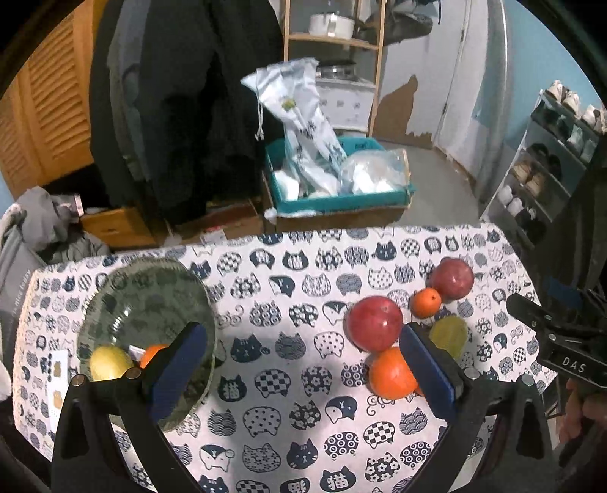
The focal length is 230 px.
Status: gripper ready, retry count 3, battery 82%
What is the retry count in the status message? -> The retry count is 3.
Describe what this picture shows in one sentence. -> A gripper is held over a table covered with a cat-patterned cloth, with several fruits and a dark glass bowl on it, and with hanging clothes, a teal bin and a shoe rack in the background.
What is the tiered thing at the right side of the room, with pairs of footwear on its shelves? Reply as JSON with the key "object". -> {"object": "shoe rack"}
Report the depth value at the red apple @ (373, 321). I need it in inches. -> Roughly 9.8 inches
